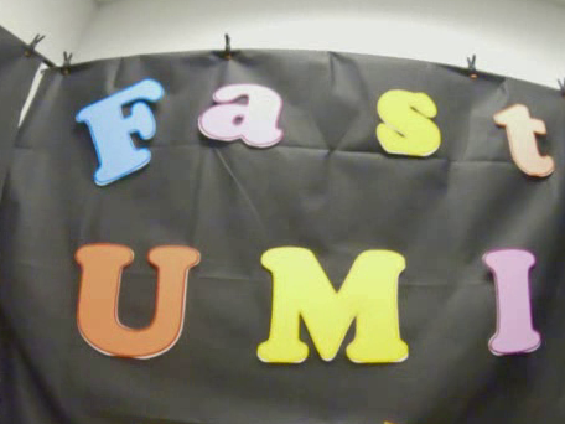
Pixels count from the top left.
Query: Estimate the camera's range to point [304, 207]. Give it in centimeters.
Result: Approximately 99.4 centimetres.
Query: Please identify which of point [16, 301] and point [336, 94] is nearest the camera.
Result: Point [16, 301].
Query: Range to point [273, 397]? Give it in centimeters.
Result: Approximately 78.2 centimetres.
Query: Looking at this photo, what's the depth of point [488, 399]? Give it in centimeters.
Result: Approximately 77.4 centimetres.
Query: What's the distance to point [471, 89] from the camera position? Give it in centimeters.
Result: Approximately 122.4 centimetres.
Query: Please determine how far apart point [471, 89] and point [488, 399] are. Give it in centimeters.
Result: Approximately 112.3 centimetres.
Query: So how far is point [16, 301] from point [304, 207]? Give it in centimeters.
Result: Approximately 77.6 centimetres.
